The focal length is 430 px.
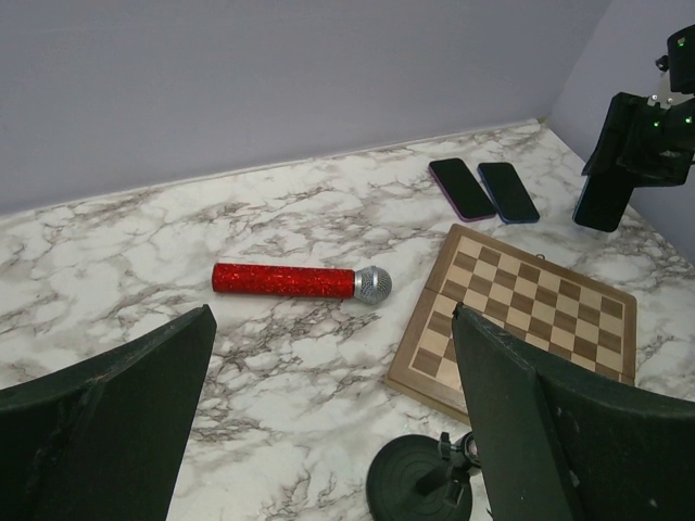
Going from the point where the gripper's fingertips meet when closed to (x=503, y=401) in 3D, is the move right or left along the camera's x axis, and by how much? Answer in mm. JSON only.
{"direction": "right", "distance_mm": 43}

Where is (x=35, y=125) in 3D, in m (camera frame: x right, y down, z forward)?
(-0.404, -0.180, 0.539)

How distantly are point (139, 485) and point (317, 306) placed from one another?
0.475 metres

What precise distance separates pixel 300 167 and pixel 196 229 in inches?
8.43

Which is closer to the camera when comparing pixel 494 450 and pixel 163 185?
pixel 494 450

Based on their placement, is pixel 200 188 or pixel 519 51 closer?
pixel 200 188

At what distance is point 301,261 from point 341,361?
16.5cm

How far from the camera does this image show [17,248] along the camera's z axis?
573mm

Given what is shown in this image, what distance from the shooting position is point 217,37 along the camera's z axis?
0.546 metres

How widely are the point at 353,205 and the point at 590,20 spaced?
57.2 cm

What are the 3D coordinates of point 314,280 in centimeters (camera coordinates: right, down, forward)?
(-4.7, 1.9, 55.4)

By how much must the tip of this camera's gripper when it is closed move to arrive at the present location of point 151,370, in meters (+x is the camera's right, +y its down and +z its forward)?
(-0.043, 0.007, -0.045)

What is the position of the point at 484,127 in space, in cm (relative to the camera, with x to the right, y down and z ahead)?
(28.1, -28.9, 88.6)

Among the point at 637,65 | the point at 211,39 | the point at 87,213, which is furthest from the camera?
the point at 637,65

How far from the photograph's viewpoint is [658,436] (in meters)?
0.050

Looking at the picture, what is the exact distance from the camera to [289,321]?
1.818 feet

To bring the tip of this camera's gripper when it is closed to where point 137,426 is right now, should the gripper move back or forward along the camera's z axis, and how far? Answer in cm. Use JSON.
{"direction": "back", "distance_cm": 5.2}

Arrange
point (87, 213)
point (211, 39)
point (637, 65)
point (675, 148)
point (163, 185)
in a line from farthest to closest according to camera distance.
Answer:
point (637, 65) > point (163, 185) > point (87, 213) > point (211, 39) > point (675, 148)

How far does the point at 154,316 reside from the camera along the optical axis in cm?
53.6

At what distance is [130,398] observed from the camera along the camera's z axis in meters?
0.094

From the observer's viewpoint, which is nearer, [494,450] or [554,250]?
[494,450]

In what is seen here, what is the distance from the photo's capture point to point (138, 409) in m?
0.098

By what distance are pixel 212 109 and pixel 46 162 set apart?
23.8 cm

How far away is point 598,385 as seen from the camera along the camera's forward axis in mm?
80

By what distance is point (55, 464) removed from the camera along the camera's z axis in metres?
0.071

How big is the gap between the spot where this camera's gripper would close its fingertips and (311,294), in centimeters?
41.4

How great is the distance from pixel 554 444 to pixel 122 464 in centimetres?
8.8
